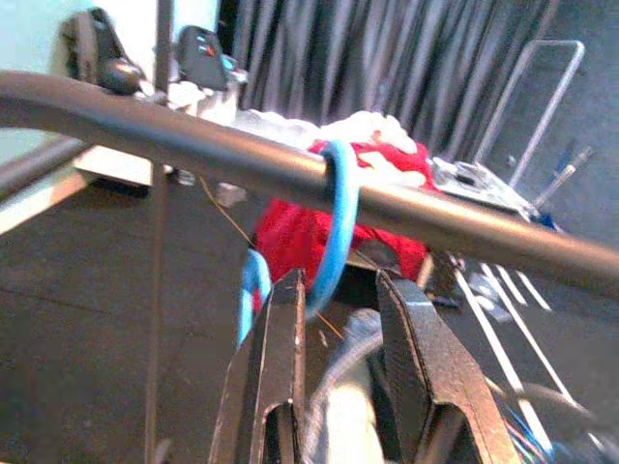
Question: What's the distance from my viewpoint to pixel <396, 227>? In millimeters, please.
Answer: Its depth is about 123 mm.

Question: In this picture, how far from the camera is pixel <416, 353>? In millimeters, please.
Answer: I'd say 77 mm.

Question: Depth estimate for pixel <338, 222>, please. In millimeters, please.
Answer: Pixel <338, 222> sits about 115 mm away.

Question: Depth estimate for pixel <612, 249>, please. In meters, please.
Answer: Its depth is about 0.137 m.

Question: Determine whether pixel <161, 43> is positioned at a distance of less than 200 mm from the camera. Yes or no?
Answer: No

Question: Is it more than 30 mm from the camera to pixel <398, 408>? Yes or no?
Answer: Yes

